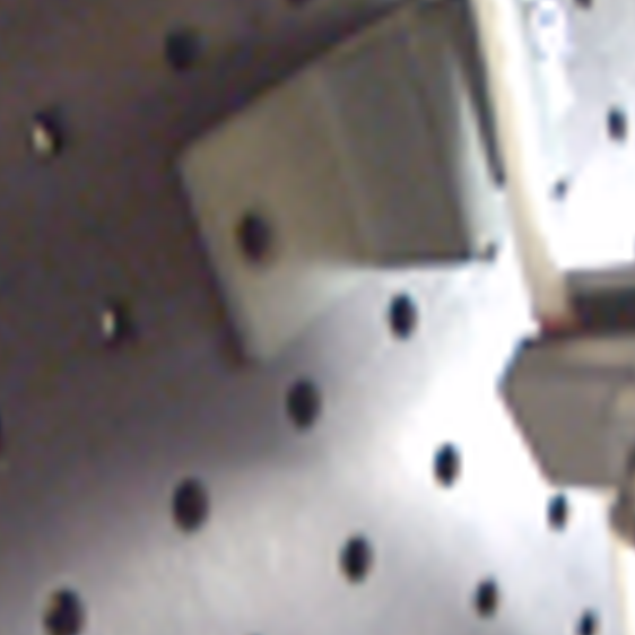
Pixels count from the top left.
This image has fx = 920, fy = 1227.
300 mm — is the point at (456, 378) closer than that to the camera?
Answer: Yes
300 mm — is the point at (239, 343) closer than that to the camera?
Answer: Yes
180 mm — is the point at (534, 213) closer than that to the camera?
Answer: Yes
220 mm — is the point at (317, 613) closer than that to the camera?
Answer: Yes
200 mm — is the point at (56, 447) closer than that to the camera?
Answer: Yes
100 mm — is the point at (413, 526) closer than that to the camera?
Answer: No
